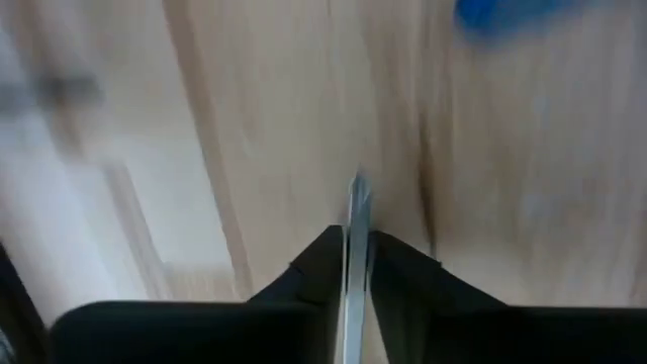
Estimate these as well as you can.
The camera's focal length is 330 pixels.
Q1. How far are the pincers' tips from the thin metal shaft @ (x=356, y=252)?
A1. The gap is 0.003 m.

